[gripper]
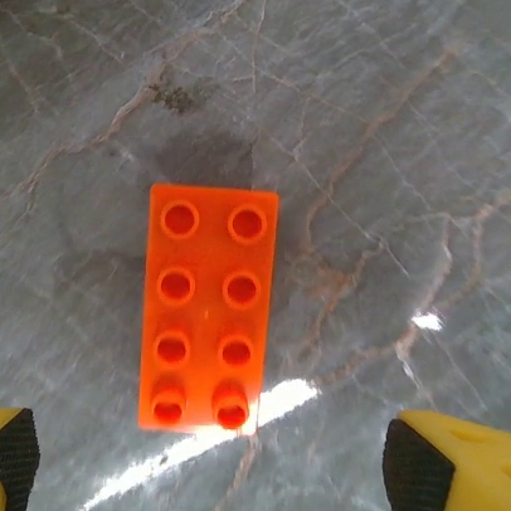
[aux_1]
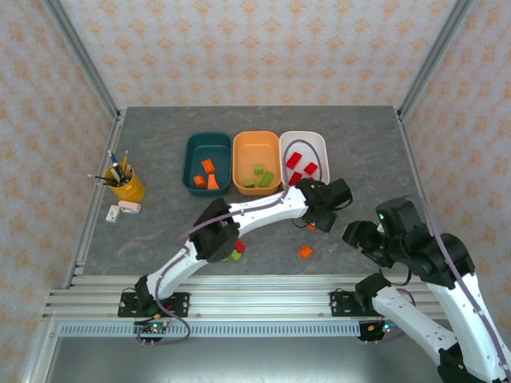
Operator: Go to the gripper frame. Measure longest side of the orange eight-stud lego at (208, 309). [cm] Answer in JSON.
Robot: {"value_cm": 6.1}
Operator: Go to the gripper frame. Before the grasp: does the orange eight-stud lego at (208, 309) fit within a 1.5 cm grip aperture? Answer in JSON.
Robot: {"value": false}
